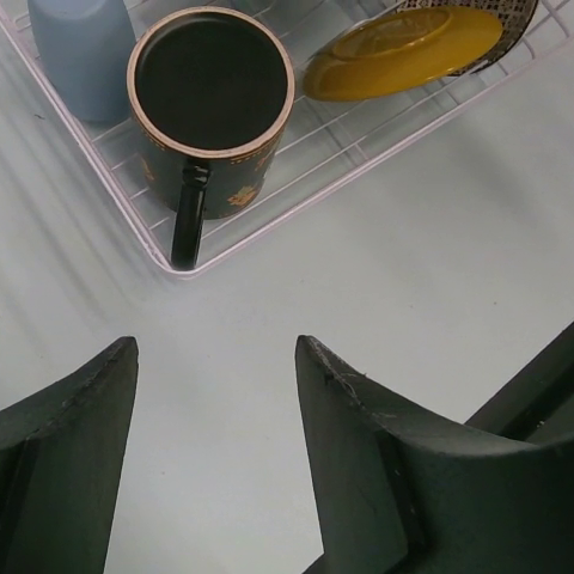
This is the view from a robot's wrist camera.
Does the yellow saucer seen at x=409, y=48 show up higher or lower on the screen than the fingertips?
higher

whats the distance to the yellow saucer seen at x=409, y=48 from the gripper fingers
11.6 in

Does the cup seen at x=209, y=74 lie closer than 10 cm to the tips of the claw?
no

